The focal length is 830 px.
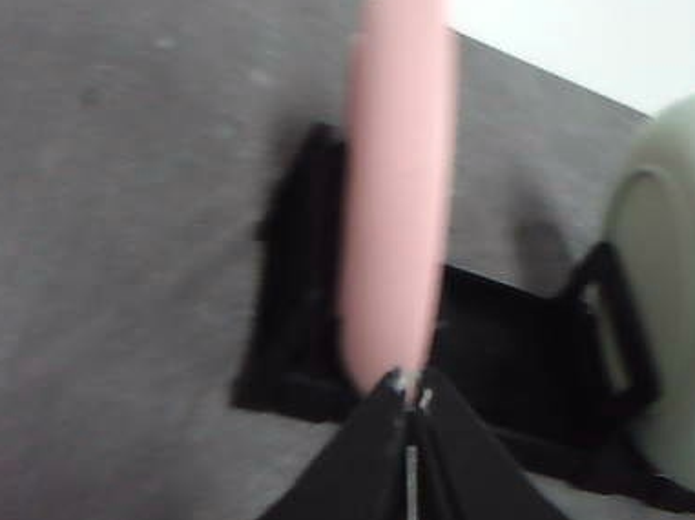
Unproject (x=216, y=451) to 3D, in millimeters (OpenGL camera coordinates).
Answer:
(-55, -80, -362)

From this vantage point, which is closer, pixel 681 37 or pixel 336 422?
pixel 336 422

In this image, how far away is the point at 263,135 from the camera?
0.522m

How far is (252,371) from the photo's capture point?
0.372 m

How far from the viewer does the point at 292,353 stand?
1.173ft

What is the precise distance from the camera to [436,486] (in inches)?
3.86

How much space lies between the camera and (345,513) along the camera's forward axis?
8.6cm

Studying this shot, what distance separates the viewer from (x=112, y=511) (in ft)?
1.074

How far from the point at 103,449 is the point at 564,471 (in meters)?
0.230

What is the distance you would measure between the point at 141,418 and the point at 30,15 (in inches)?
10.78

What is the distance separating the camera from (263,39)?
0.597 m

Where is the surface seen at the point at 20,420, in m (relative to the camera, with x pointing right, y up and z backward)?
(-0.124, -0.061, -0.335)

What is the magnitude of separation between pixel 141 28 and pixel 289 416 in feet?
0.945

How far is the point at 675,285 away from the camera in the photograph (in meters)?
0.370

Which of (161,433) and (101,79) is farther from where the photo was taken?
(101,79)

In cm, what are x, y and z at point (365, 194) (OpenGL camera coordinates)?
(0.6, 2.2, -27.8)

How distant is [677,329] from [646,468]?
0.102 m

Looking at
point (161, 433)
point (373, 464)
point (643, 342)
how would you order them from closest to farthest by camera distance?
point (373, 464), point (161, 433), point (643, 342)

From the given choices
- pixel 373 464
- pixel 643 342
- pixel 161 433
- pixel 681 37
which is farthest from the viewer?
pixel 681 37

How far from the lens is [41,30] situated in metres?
0.495

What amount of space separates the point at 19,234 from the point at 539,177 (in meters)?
0.394

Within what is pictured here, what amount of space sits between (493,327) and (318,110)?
196 mm

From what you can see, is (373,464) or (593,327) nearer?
(373,464)
